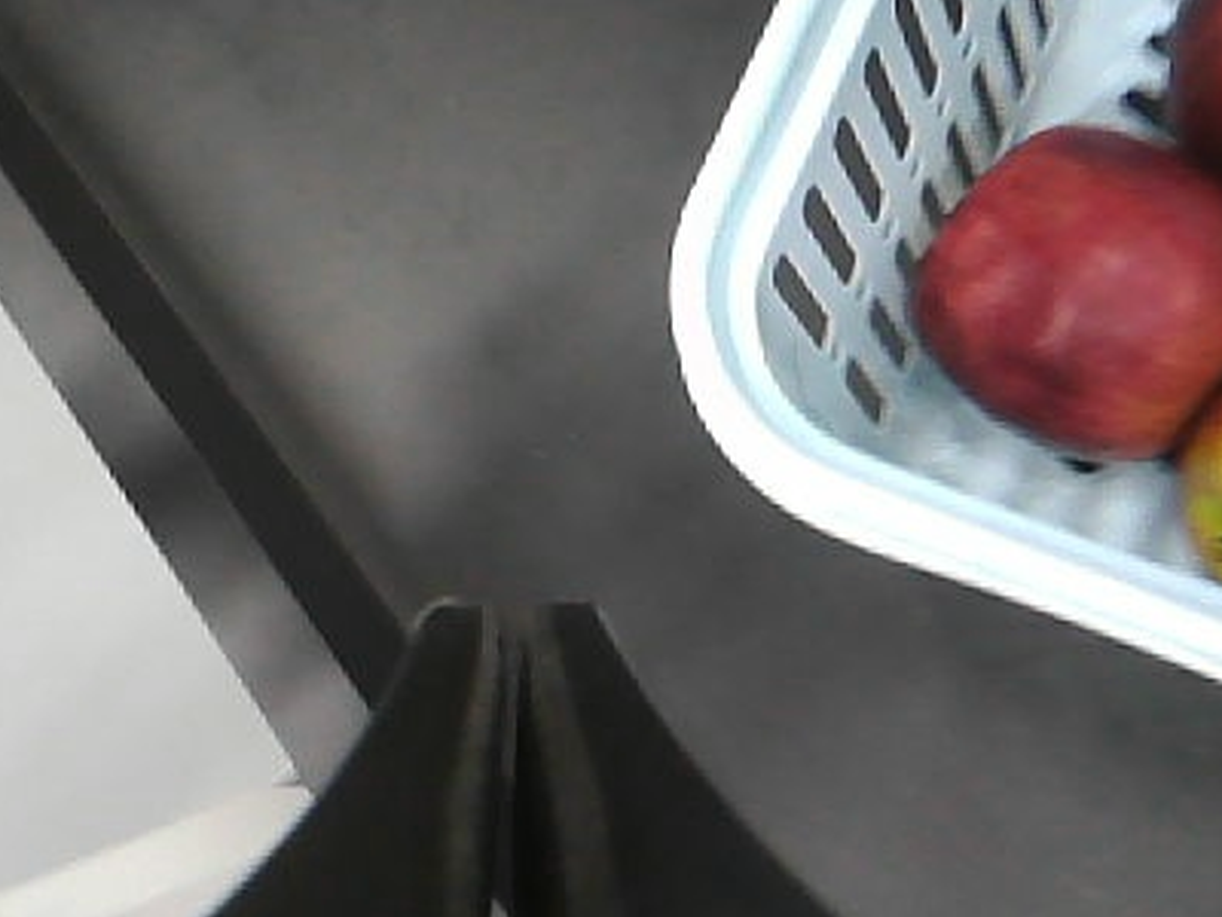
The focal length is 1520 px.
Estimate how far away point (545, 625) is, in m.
0.11
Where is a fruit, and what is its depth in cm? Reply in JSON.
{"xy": [1104, 279], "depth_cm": 33.4}
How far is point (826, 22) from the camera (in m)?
0.30
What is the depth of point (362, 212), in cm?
51.4
